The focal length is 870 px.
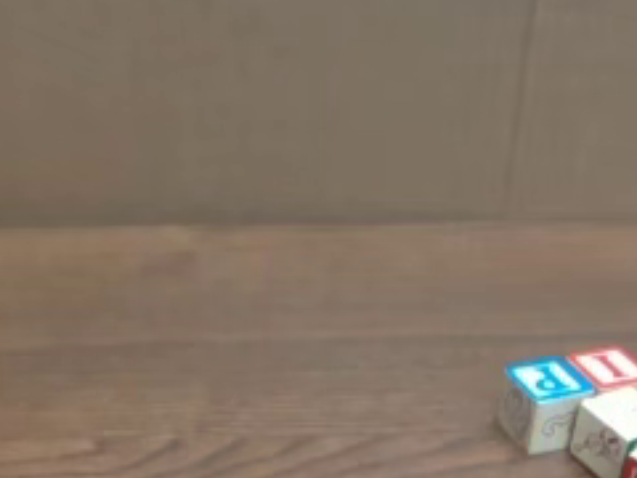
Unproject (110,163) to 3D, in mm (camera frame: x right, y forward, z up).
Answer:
(-150, 622, 54)

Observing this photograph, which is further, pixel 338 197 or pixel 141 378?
pixel 338 197

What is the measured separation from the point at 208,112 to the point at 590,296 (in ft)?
0.926

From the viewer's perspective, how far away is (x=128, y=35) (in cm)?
58.8

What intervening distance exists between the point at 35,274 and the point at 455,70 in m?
0.311

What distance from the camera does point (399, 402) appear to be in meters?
0.426

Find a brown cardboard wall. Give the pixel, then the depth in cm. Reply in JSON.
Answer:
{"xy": [221, 30], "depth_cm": 58.8}

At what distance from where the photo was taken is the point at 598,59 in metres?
0.604

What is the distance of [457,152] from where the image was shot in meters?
0.625

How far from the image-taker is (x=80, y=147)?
61.6 centimetres

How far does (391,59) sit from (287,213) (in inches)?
5.16

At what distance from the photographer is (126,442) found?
1.288 ft

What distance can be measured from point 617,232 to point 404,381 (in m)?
0.256

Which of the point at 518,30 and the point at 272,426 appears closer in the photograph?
the point at 272,426

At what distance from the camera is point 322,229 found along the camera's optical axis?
625 millimetres

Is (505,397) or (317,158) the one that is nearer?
(505,397)

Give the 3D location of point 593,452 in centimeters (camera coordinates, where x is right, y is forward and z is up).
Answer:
(11.9, 37.1, -9.3)

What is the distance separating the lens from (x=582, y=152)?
2.061 feet
